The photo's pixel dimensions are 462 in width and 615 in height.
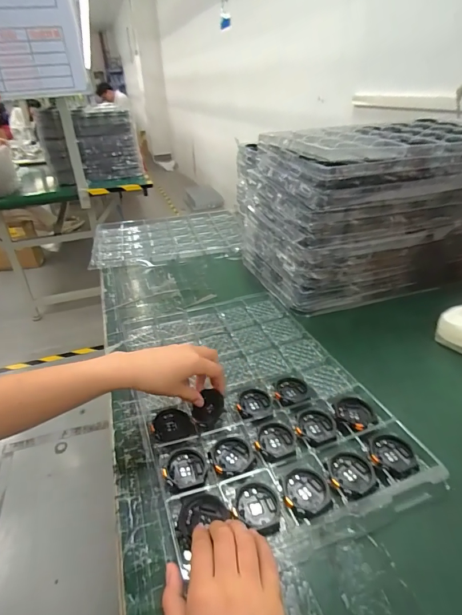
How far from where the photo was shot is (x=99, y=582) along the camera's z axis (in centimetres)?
100.0

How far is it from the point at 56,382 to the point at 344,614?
0.35 meters

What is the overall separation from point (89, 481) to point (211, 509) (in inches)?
42.16

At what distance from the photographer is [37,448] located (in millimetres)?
1356

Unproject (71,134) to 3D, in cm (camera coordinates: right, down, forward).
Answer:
(-76.9, -83.2, 170.8)

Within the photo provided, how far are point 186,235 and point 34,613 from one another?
109.3 centimetres

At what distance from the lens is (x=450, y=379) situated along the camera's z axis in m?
0.57

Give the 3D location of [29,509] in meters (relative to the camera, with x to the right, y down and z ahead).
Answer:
(-0.663, 0.661, 1.170)

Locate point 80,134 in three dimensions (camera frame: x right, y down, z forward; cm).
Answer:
(-75.4, -86.1, 177.7)

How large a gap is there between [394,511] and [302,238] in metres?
0.42

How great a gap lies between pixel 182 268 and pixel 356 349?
465mm

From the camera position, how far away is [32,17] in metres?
1.40

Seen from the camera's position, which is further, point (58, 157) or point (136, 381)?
point (58, 157)

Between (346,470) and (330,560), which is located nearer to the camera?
(330,560)

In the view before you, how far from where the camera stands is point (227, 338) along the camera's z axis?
25.43 inches

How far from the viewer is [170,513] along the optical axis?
1.270ft

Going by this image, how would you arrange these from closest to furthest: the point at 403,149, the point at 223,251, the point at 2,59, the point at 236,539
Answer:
the point at 236,539 → the point at 403,149 → the point at 223,251 → the point at 2,59

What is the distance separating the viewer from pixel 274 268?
0.78 meters

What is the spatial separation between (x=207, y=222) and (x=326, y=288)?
58.3cm

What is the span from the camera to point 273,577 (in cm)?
30.2

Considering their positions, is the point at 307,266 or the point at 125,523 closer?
the point at 125,523

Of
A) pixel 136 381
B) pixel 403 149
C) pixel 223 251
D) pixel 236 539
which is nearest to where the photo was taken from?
pixel 236 539

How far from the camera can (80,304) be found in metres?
2.19
